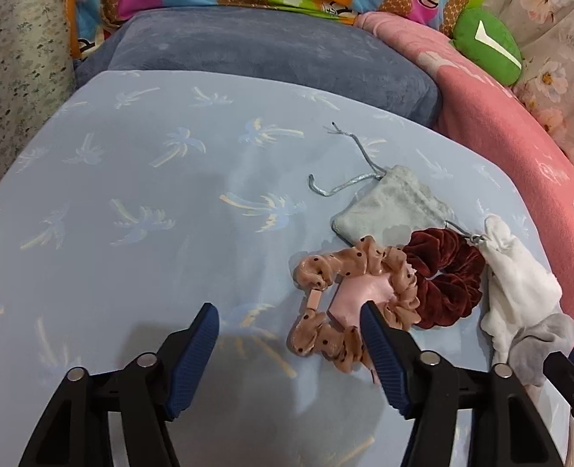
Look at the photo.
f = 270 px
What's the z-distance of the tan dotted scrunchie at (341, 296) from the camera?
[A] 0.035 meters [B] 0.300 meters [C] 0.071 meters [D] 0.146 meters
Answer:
[D]
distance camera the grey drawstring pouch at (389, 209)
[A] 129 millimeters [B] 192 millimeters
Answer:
[B]
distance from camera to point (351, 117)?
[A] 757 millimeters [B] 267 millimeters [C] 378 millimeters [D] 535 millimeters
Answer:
[B]
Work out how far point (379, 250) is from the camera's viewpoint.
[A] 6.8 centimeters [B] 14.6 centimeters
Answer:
[B]
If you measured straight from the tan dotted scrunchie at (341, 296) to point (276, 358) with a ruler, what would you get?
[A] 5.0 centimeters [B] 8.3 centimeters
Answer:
[A]
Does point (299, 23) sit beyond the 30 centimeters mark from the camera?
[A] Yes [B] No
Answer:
[A]
